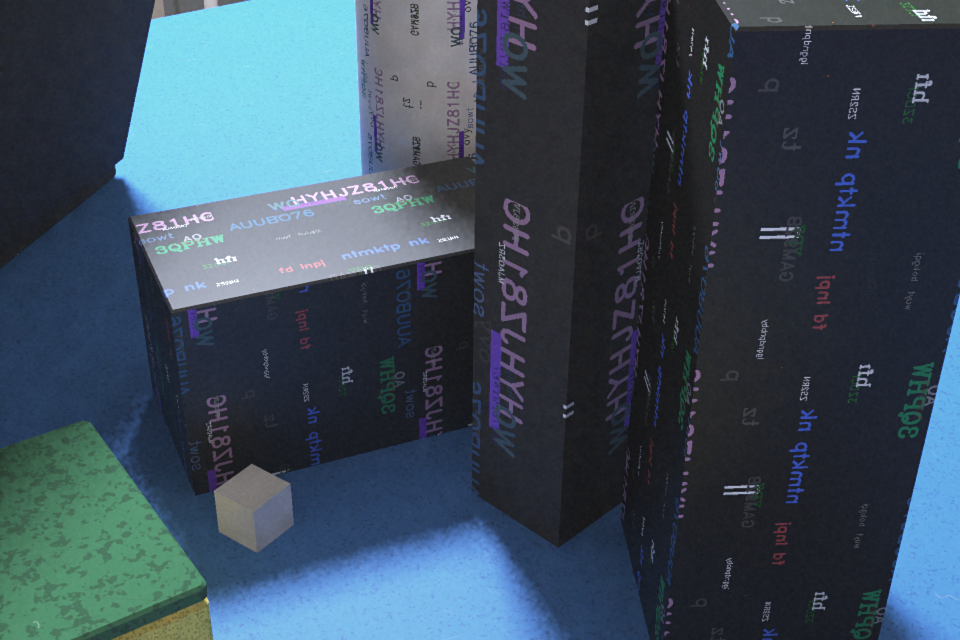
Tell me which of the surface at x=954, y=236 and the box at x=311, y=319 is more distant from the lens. The box at x=311, y=319.
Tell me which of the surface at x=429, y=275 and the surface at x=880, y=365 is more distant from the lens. The surface at x=429, y=275.
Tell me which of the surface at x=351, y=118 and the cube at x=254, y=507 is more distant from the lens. The surface at x=351, y=118.
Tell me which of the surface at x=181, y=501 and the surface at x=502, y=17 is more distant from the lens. The surface at x=181, y=501.
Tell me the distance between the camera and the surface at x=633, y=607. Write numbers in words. Seventeen inches.
